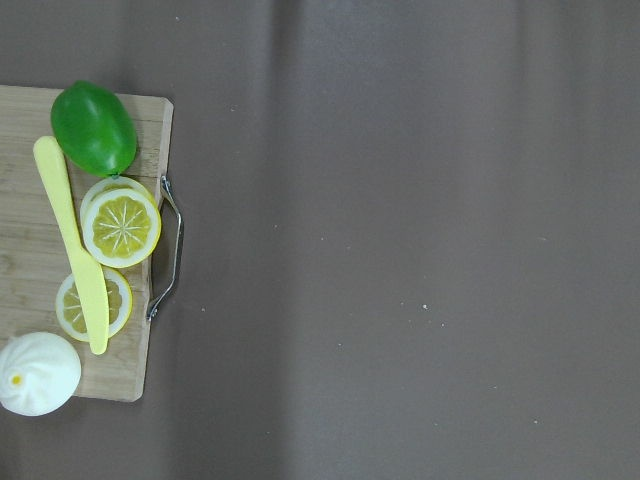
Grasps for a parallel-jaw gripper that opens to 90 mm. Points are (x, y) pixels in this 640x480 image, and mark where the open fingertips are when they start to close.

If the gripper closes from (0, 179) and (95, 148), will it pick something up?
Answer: No

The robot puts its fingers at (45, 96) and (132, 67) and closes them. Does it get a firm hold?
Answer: No

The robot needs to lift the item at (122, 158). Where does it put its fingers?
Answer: [[59, 151], [147, 119]]

